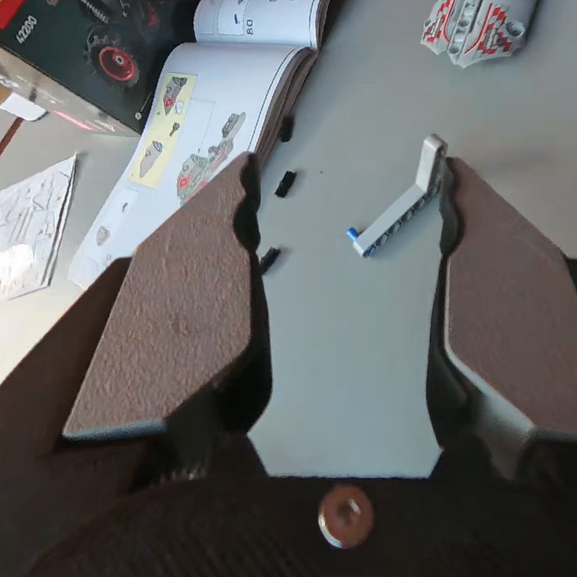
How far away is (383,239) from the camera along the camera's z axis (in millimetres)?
206

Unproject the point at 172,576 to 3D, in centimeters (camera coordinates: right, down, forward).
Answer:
(-1.1, 2.7, 5.4)

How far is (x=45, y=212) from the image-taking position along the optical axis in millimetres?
395

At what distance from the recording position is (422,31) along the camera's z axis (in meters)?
0.224

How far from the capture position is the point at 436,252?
0.193 meters

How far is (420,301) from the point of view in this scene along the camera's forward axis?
7.59 inches

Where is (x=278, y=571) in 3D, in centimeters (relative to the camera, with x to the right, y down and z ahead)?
(0.0, 2.7, 5.3)

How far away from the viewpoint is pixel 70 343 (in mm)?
83

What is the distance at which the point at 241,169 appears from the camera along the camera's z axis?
0.119 metres

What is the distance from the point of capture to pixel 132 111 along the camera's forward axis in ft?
1.092

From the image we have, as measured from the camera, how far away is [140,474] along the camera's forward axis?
67 millimetres
